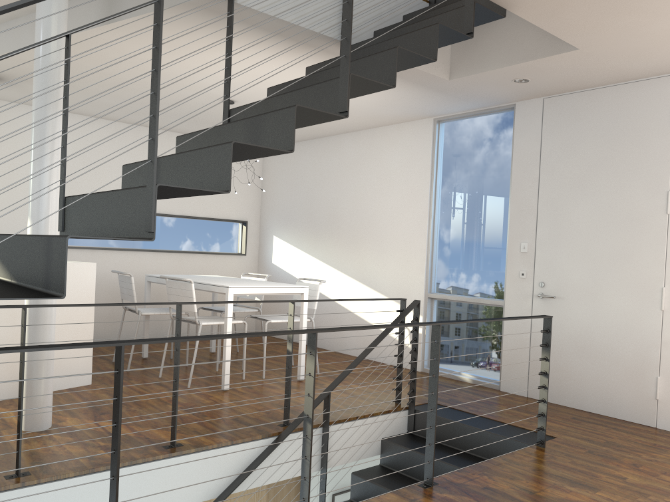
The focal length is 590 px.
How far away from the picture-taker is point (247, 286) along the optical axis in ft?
13.6

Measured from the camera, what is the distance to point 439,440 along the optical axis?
3669 millimetres

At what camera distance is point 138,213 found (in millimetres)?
1827

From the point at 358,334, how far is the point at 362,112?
209 centimetres

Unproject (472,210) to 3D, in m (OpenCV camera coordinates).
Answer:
(1.12, -0.33, 4.83)

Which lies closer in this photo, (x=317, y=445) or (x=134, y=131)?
(x=317, y=445)

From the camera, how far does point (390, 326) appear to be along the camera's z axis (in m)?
2.32

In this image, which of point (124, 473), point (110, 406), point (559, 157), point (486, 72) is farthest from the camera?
point (559, 157)

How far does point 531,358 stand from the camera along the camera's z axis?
4.29 metres

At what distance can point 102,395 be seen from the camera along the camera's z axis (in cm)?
377

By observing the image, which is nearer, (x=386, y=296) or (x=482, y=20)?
(x=482, y=20)

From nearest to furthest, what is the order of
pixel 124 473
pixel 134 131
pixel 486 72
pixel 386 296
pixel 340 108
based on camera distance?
pixel 340 108, pixel 124 473, pixel 486 72, pixel 386 296, pixel 134 131

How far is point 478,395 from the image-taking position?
14.1ft

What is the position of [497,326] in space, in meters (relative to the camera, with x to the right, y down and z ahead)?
(1.28, 0.59, 4.64)

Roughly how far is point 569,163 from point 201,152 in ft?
9.77

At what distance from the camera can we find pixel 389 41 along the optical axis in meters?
2.76

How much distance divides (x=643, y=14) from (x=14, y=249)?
292 cm

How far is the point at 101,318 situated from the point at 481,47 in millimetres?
4318

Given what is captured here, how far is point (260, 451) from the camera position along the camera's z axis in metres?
3.11

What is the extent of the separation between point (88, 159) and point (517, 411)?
450 cm

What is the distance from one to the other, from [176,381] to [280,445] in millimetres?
716

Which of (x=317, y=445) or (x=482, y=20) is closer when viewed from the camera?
(x=482, y=20)

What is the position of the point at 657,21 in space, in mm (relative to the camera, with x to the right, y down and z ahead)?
(1584, -1126, 2923)
